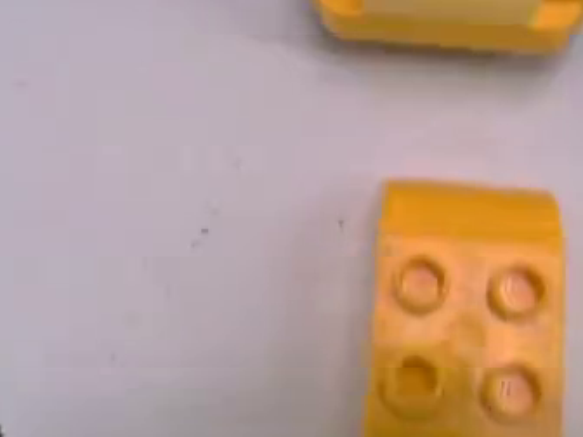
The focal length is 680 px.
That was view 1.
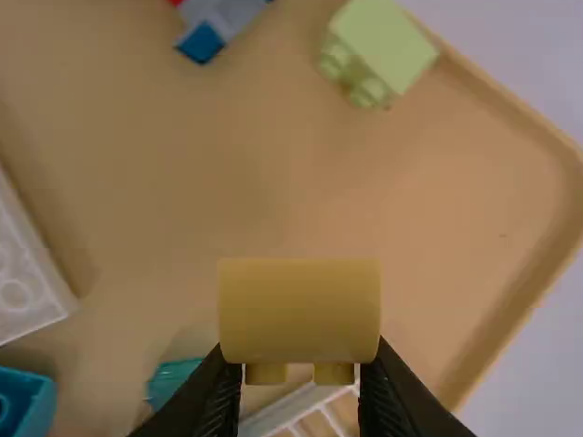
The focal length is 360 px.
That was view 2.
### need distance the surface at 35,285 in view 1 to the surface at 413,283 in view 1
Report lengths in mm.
79

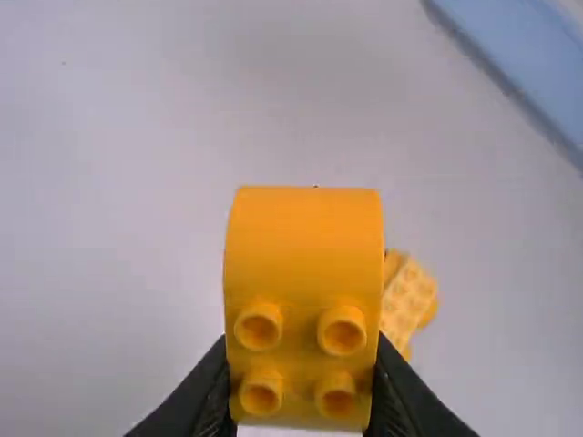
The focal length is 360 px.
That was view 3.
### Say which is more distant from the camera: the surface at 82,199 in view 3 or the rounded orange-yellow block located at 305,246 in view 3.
surface at 82,199 in view 3

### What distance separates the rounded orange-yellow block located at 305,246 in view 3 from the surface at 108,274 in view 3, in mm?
190

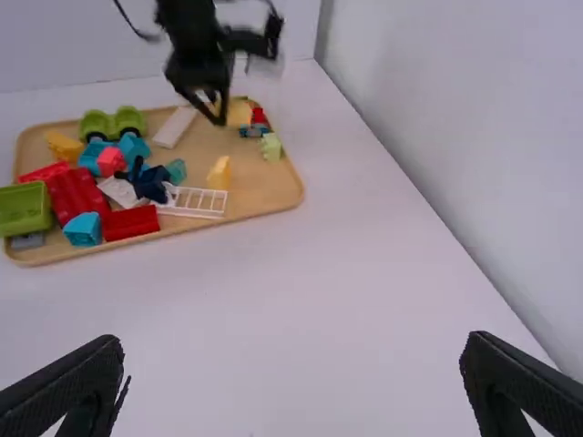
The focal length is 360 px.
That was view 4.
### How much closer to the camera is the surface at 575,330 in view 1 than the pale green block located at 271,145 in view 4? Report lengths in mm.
412

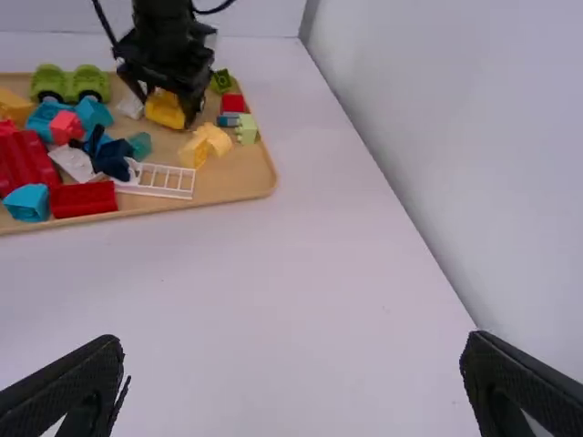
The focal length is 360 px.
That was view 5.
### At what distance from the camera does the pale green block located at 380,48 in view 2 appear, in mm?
115

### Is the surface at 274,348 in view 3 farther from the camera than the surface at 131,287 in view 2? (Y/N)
N

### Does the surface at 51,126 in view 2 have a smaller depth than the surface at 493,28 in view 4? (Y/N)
Y

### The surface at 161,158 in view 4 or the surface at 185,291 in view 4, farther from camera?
surface at 161,158 in view 4

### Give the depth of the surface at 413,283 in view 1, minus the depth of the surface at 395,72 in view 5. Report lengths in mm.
-429

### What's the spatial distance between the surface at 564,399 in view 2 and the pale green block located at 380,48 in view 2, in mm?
189

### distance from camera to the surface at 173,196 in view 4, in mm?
481

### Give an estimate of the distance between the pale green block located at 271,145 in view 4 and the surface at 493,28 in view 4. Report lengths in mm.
314

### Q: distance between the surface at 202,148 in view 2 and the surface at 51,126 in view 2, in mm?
60

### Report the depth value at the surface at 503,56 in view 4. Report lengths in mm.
408

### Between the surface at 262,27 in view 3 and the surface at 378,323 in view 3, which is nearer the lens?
surface at 378,323 in view 3

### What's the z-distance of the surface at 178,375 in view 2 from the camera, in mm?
153

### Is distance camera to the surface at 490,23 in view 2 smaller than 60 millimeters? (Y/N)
N

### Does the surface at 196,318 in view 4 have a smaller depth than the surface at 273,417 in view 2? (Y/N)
N

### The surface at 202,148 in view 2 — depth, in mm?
148

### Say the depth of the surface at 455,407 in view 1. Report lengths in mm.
108

